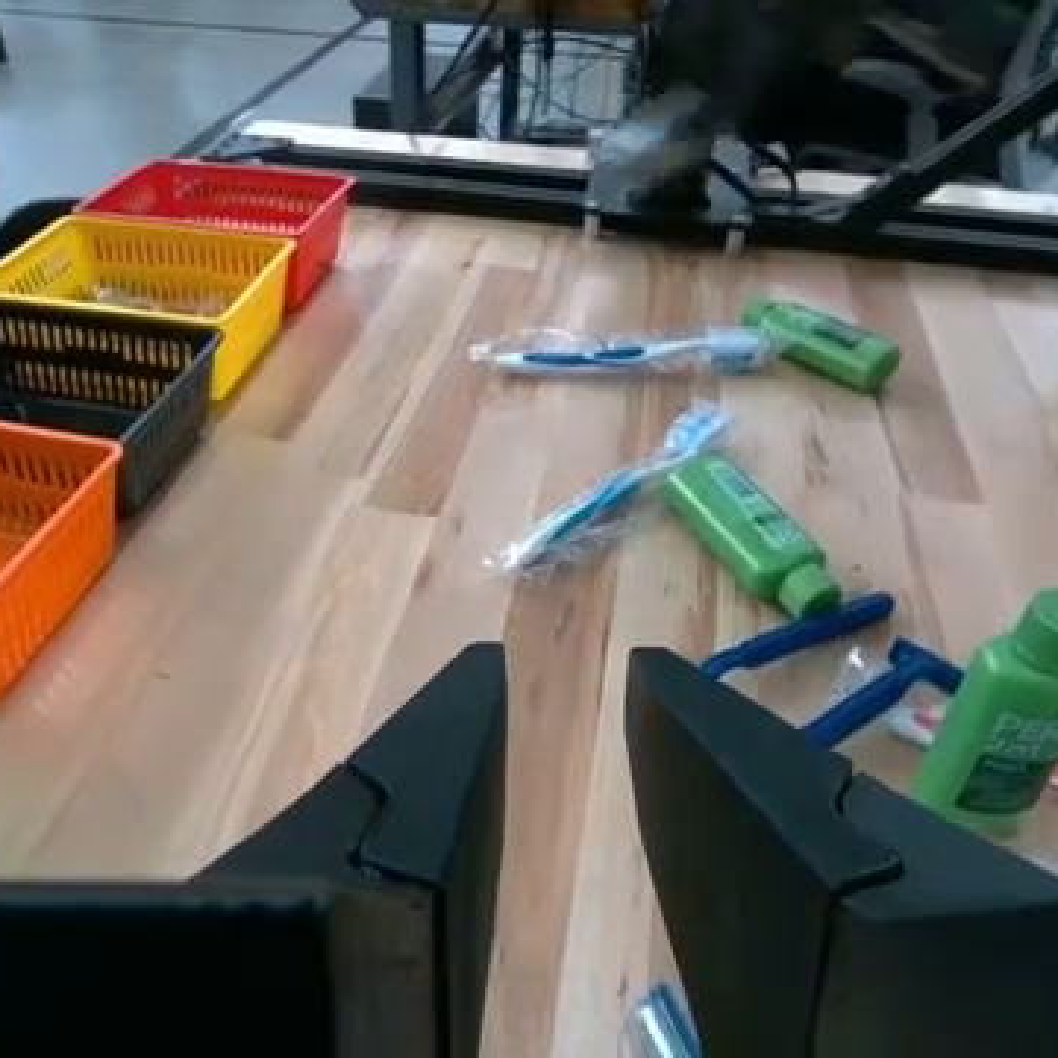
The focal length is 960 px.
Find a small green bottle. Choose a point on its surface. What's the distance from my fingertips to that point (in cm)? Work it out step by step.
Where the fingertips would meet: pixel (570, 705), depth ≈ 11.0 cm
Small green bottle: pixel (818, 342), depth ≈ 57.1 cm
Ahead = object depth − fingertip depth = 57.1 − 11.0 = 46.1 cm
Right of the fingertips ≈ 19.2 cm
Down from the fingertips ≈ -13.7 cm
Distance = √(ahead² + right² + down²) = √(46.1² + 19.2² + (-13.7)²) = 51.8 cm
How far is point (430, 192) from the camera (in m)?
0.769
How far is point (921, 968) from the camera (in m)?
0.048
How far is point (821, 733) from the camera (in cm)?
35.2
